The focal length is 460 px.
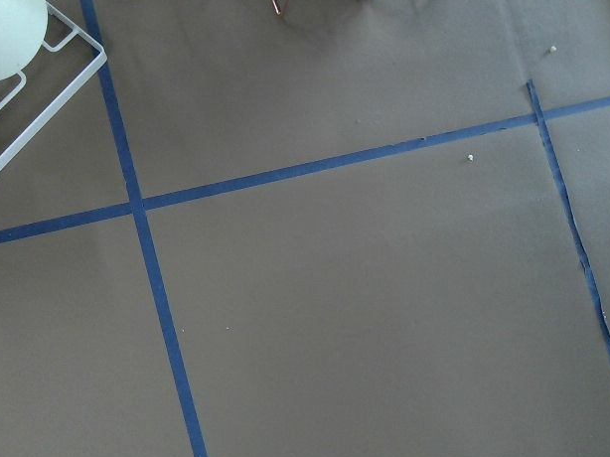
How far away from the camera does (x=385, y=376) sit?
0.41m

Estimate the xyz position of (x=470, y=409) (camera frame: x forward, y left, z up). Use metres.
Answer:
(0.419, -0.151, -0.165)

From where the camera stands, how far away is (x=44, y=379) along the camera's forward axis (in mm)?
346

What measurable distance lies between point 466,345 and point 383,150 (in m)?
0.20

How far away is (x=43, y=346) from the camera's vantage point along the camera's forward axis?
0.35m

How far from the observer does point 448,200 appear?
44.1cm

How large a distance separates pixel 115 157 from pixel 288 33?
0.627 feet

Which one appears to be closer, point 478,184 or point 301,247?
point 301,247

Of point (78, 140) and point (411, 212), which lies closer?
point (78, 140)

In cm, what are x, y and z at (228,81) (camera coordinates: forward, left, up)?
(40.8, 6.7, 12.9)

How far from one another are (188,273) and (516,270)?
1.012ft

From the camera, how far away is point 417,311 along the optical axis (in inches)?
16.54

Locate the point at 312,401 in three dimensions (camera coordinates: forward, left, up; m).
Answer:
(0.389, -0.006, -0.146)

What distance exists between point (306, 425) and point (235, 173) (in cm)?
22.2

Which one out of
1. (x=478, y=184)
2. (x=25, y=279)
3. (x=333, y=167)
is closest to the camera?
(x=25, y=279)

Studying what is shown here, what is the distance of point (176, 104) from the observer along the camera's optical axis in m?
0.40

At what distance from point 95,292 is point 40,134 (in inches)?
5.25

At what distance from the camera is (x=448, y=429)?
0.41 meters

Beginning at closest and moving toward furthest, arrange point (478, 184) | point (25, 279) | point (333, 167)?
point (25, 279), point (333, 167), point (478, 184)

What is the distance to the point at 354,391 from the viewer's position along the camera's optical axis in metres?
0.40

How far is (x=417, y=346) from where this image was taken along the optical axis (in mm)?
416

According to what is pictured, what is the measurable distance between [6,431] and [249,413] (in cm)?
17.9

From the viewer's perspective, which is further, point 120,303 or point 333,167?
point 333,167
